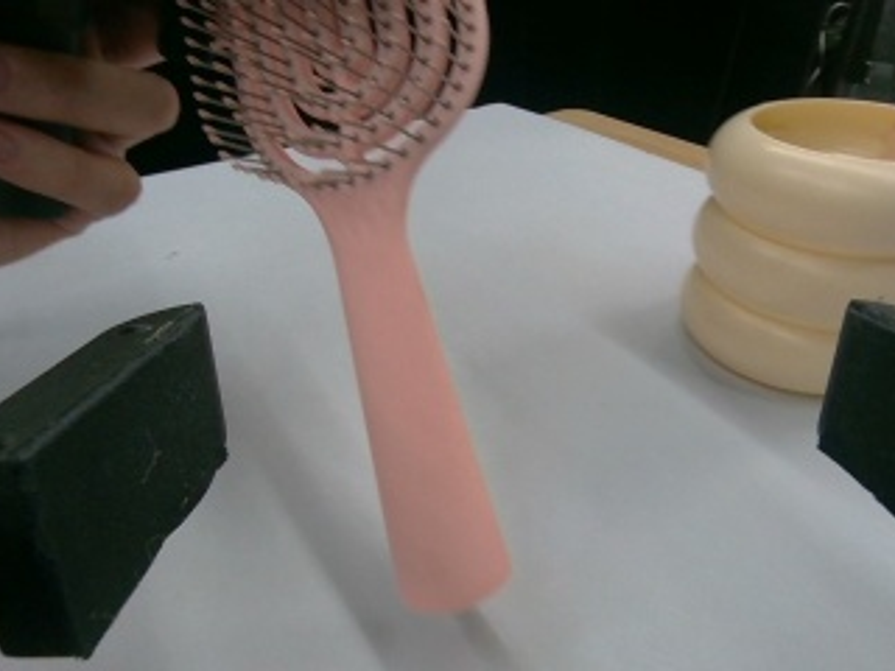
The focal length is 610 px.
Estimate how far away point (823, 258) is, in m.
0.218
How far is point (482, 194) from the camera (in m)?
0.442
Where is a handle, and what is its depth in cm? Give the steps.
Location: (451, 560)
Endpoints: (364, 214), (463, 607)
Size in the image = √((463 - 364)² + (607 - 214)²) = 405 px
Physical size ≈ 10.3 cm
Depth = focal length · physical size / size in the image = 610 · 10.3 / 405 = 15.5 cm
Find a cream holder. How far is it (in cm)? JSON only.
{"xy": [854, 183], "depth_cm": 19.8}
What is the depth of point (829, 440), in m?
0.091
